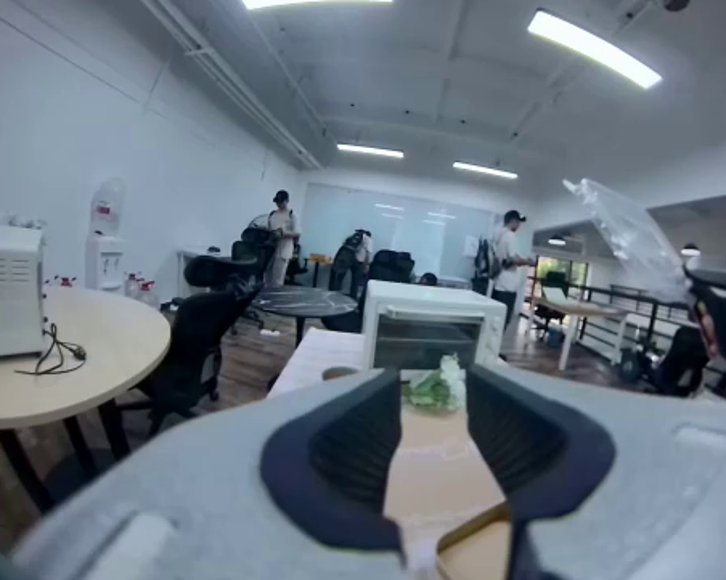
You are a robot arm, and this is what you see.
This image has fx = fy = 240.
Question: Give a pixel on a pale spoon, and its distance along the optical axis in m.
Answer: not in this picture

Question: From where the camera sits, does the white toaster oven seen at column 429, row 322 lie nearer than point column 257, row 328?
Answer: yes

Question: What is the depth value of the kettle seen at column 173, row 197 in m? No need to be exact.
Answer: not in the image

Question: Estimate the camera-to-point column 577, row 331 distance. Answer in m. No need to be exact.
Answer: 3.0 meters

